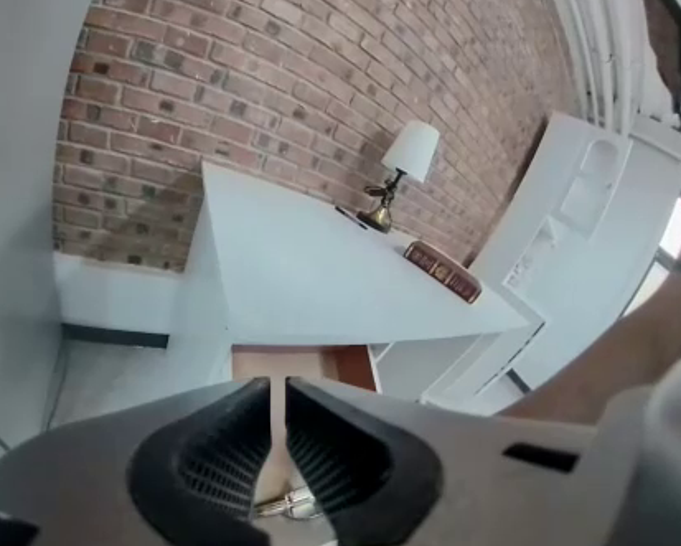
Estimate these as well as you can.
**Question:** Note to self: check how much farther pixel (464, 263) is from the camera than pixel (391, 150). I need it in metres.
**Answer:** 0.985 m

**Question:** Checking: how far is pixel (68, 273) from my camera right now? I need it in metres.
**Answer:** 0.470 m

**Question:** Give me the range from the camera to pixel (492, 195). I need it in metres.
**Answer:** 1.464 m

**Question:** Determine the distance from pixel (173, 299) to pixel (492, 195). I need it in metres.
**Answer:** 1.778 m

**Question:** Say the depth of pixel (173, 299). I need it in metres.
**Answer:** 0.725 m

**Question:** What depth would a depth sensor at the camera report for pixel (386, 266)? I need it in metres.
**Answer:** 0.550 m

**Question:** How far is pixel (68, 273) to pixel (391, 150)? I need it in metres.
**Answer:** 1.124 m

